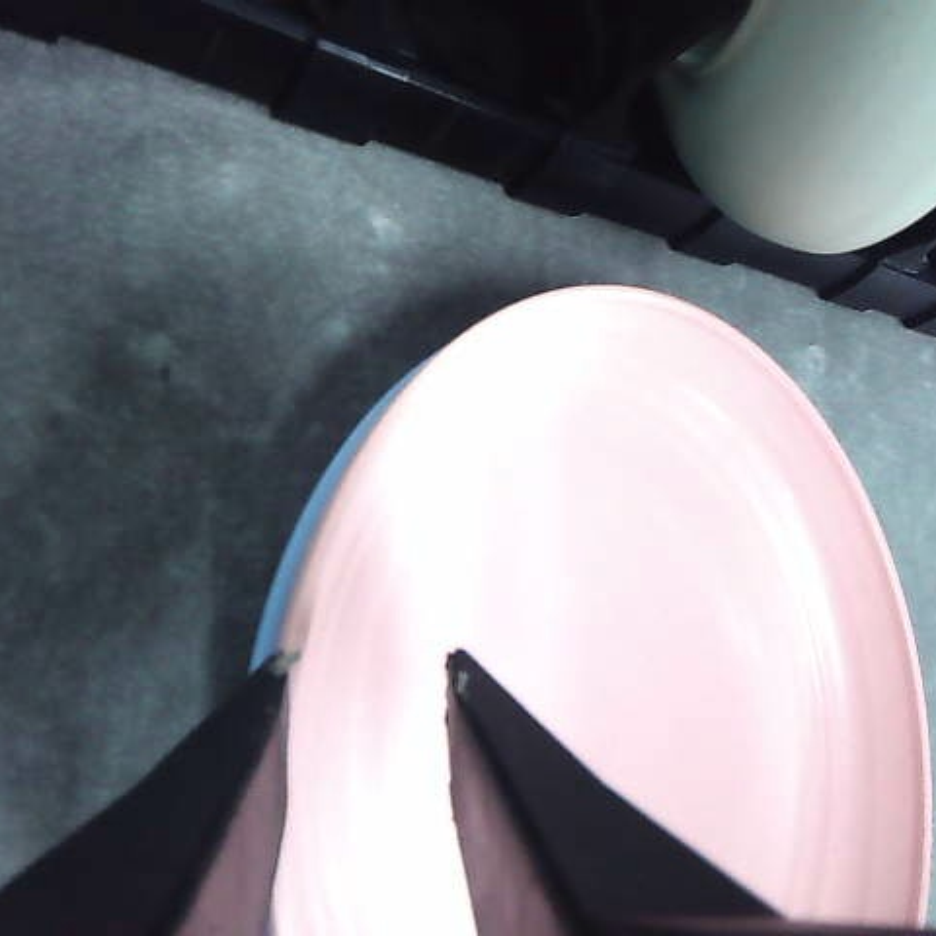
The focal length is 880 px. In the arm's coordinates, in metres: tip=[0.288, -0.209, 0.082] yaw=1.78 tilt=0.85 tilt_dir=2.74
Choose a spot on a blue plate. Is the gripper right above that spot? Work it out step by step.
Blue plate: pixel (291, 566)
Going straight down, the gripper lands at: (212, 701)
Error right in the picture ~ -0.004 m
Error up in the picture ~ 0.019 m
Picture right, in the arm's axes = (cos(yaw), sin(yaw)) = (cos(1.78), sin(1.78)) = (-0.208, 0.978)
Picture up, in the arm's axes = (-sin(yaw), cos(yaw)) = (-0.978, -0.208)
Move = error right * picture right + error up * picture up = -0.004 * (-0.208, 0.978) + 0.019 * (-0.978, -0.208) = (-0.018, -0.008) m
Target = tip + move = (0.288, -0.209) + (-0.018, -0.008) = (0.270, -0.217) m
Length of the move = sqrt((-0.018)**2 + (-0.008)**2) = 0.01970 m
Lined up (within 0.02 m)? 0.01970 < 0.02, so yes
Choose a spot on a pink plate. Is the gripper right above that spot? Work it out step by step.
Pink plate: pixel (611, 585)
Going straight down, the gripper lands at: (212, 701)
Error right in the picture ~ 0.098 m
Error up in the picture ~ 0.029 m
Picture right, in the arm's axes = (cos(yaw), sin(yaw)) = (cos(1.78), sin(1.78)) = (-0.208, 0.978)
Picture up, in the arm's axes = (-sin(yaw), cos(yaw)) = (-0.978, -0.208)
Move = error right * picture right + error up * picture up = 0.098 * (-0.208, 0.978) + 0.029 * (-0.978, -0.208) = (-0.049, 0.090) m
Target = tip + move = (0.288, -0.209) + (-0.049, 0.090) = (0.239, -0.119) m
Length of the move = sqrt((-0.049)**2 + 0.090**2) = 0.102 m
Lined up (within 0.02 m)? 0.102 >= 0.02, so no
